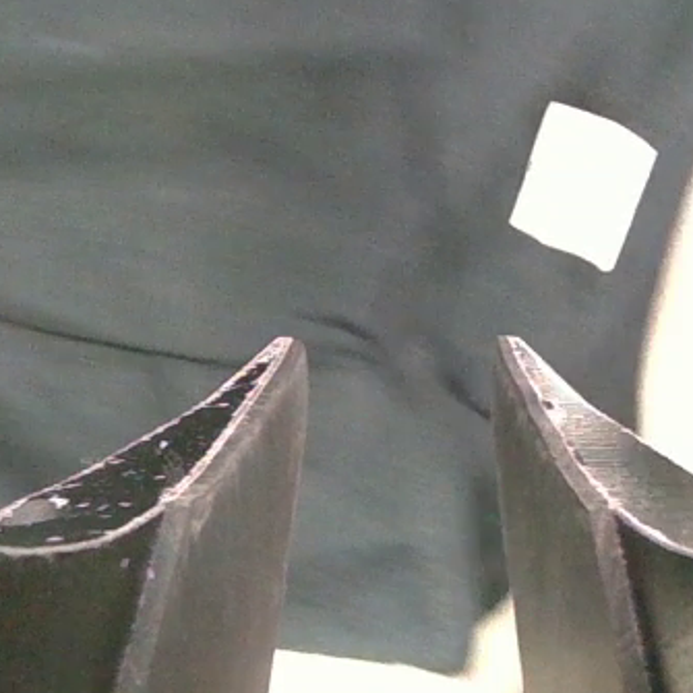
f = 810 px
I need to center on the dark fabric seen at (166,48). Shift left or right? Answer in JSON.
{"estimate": "left"}
